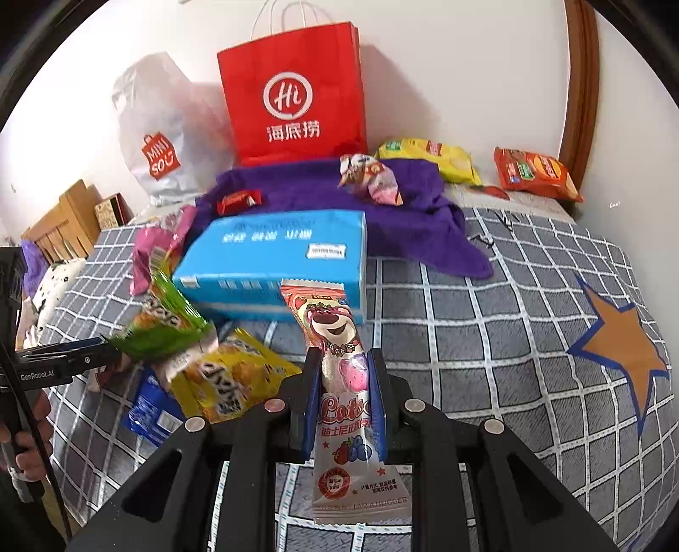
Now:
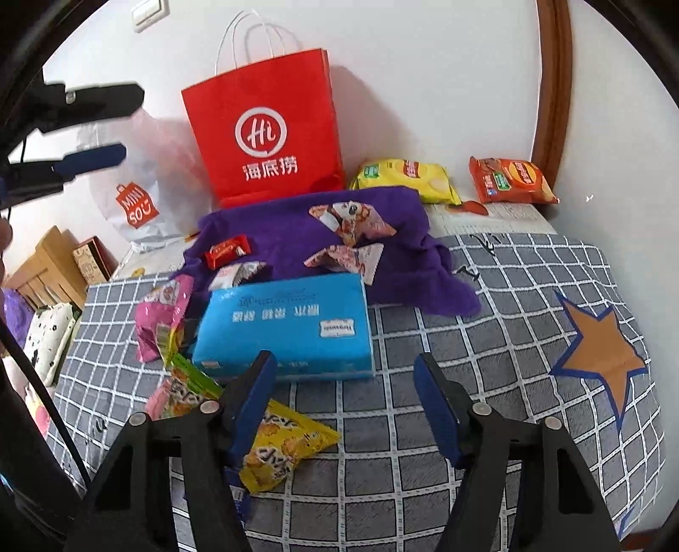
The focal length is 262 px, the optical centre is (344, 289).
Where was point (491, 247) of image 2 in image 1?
[509, 224]
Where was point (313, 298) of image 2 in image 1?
[308, 225]
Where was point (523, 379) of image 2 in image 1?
[537, 351]
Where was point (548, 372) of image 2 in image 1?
[566, 350]
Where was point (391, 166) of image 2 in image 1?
[414, 144]
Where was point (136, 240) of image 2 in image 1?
[155, 193]
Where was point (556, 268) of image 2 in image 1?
[576, 255]
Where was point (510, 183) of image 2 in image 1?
[534, 174]
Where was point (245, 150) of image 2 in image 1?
[271, 111]
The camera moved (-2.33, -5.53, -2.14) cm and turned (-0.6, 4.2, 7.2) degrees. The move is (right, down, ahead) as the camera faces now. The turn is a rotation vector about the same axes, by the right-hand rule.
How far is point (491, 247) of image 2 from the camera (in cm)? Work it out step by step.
In image 1: (509, 224)
Lens distortion: too large to triangulate
Estimated depth ≈ 32.0 cm
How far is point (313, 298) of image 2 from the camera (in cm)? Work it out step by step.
In image 1: (308, 225)
Lens distortion: small
With the camera's turn undone = (308, 225) rotated by (0.6, -4.2, -7.2) degrees = (280, 227)
Disparity in y = 227 − 298 = -71 px
Pixels from centre = 227 − 289 = -62 px
Depth = (focal length × move down − pixels from centre × move ahead) / disparity = (262 × (-5.53) − (-62) × (-2.14)) / (-71) = (-1448.86 − 132.68) / (-71) = -1581.54 / (-71) = 22.3 cm
